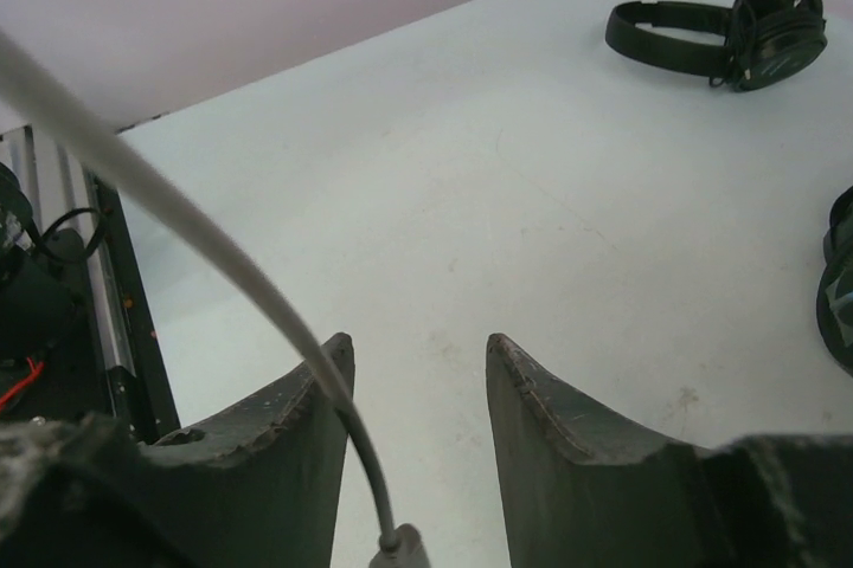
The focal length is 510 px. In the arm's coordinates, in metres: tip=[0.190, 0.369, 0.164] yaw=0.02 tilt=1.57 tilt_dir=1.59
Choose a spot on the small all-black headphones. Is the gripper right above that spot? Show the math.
Small all-black headphones: pixel (769, 28)
Where the gripper would land: (454, 504)
Offset right in the picture ≈ 0.270 m
Offset up in the picture ≈ 0.331 m
Picture right, in the arm's axes = (cos(yaw), sin(yaw)) = (cos(0.02), sin(0.02)) = (1.000, 0.020)
Picture up, in the arm's axes = (-sin(yaw), cos(yaw)) = (-0.020, 1.000)
Move = offset right * picture right + offset up * picture up = 0.270 * (1.000, 0.020) + 0.331 * (-0.020, 1.000) = (0.263, 0.336) m
New position = tip + move = (0.190, 0.369) + (0.263, 0.336) = (0.453, 0.705) m
Length of the move = sqrt(0.263^2 + 0.336^2) = 0.427 m
Lined up (within 0.02 m)? 0.427 >= 0.02, so no
